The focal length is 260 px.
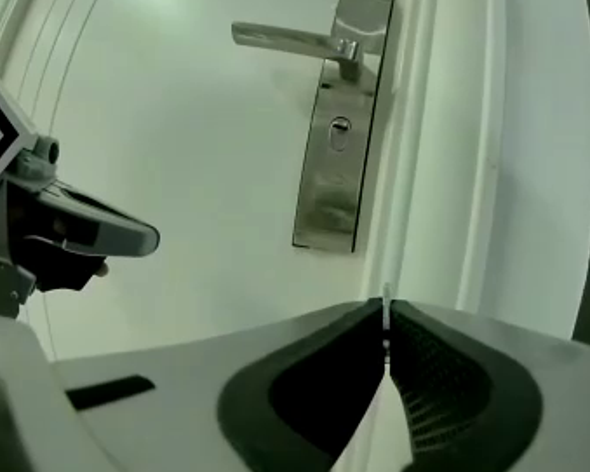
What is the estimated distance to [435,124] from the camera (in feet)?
0.714

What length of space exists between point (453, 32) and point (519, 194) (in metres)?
0.203

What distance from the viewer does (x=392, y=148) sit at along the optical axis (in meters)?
0.243

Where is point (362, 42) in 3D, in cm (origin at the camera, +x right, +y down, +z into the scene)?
(6.6, -22.3, 24.7)

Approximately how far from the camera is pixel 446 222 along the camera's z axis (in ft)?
0.745

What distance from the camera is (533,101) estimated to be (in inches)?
7.67

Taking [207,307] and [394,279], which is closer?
[394,279]

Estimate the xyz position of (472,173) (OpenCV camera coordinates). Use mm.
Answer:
(168, -56, 209)

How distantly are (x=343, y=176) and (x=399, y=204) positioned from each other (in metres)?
0.069

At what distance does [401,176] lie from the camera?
0.240m

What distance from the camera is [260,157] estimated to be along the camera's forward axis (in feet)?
0.996

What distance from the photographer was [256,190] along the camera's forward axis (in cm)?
31.0

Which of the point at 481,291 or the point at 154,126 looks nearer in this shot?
the point at 481,291

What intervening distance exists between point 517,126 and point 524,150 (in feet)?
0.100

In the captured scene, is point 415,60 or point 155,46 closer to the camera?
point 415,60

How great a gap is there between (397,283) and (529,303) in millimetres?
177

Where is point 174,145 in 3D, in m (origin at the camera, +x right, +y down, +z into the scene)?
(-0.154, -0.105, 0.324)

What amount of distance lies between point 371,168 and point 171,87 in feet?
0.908

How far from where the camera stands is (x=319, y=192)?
286 millimetres

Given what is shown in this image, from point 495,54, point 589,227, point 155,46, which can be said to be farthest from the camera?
point 155,46

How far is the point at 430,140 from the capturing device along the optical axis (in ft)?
0.730

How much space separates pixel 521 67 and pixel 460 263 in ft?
0.829

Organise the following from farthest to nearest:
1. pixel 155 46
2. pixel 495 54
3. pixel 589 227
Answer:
pixel 155 46 → pixel 589 227 → pixel 495 54
